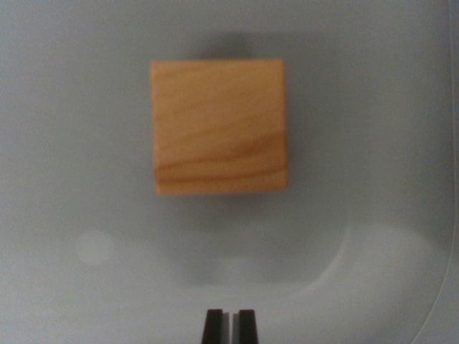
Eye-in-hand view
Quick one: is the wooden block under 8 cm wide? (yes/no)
Yes
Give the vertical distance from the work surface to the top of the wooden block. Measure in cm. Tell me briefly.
Its top is 4.4 cm up.
